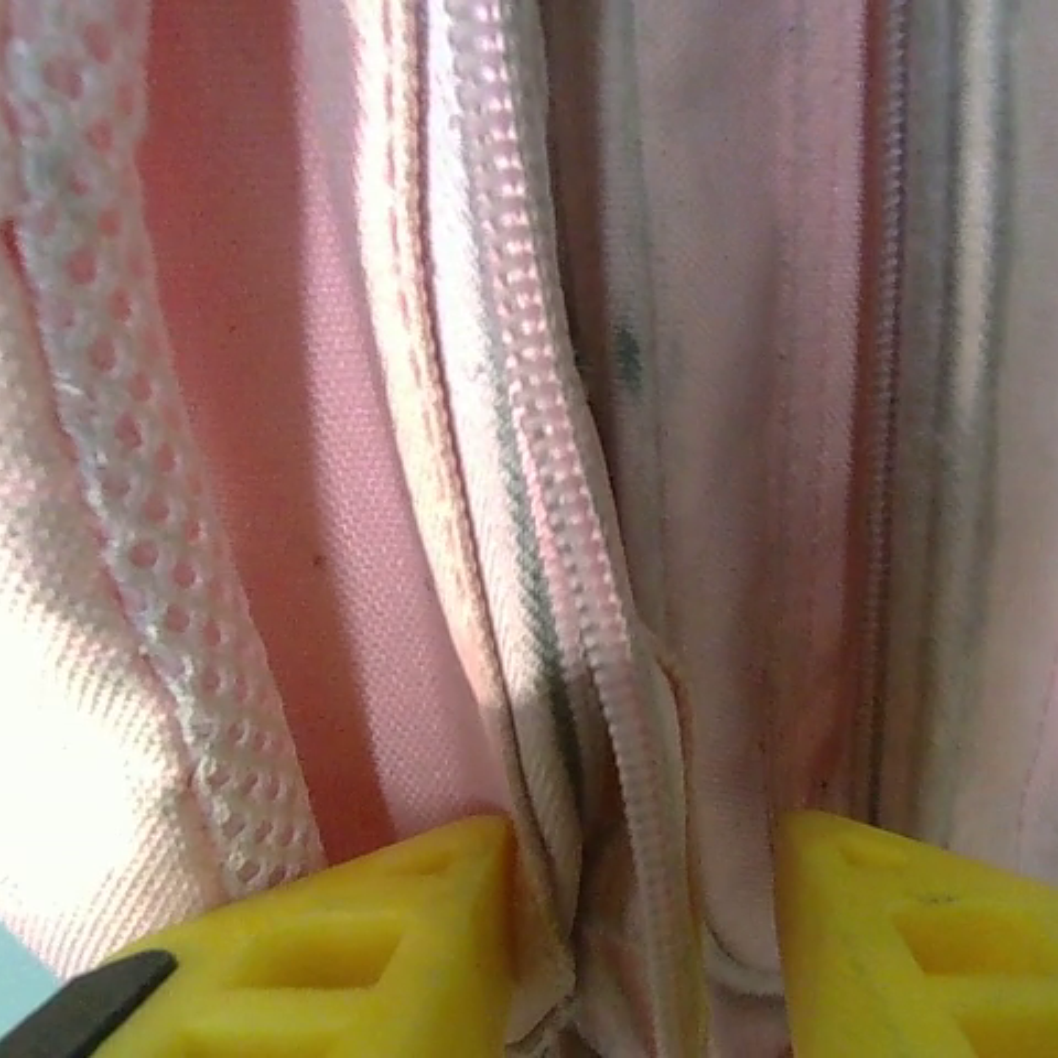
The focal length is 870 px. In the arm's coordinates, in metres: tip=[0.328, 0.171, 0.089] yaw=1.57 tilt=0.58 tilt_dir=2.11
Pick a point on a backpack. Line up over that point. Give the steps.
Backpack: at (979, 441)
Spot straight below the gripper: (644, 859)
Gap right in the image ≈ 0.043 m
Gap up in the image ≈ 0.043 m
Image right, in the arm's axes = (cos(yaw), sin(yaw)) = (cos(1.57), sin(1.57)) = (0.001, 1.000)
Image up, in the arm's axes = (-sin(yaw), cos(yaw)) = (-1.000, 0.001)
Move = gap right × image right + gap up × image up = 0.043 × (0.001, 1.000) + 0.043 × (-1.000, 0.001) = (-0.043, 0.043) m
Target = tip + move = (0.328, 0.171) + (-0.043, 0.043) = (0.285, 0.214) m
Distance to move = √((-0.043)² + 0.043²) = 0.061 m
Lined up before the move (within 0.02 m)? 0.061 ≥ 0.02, so no
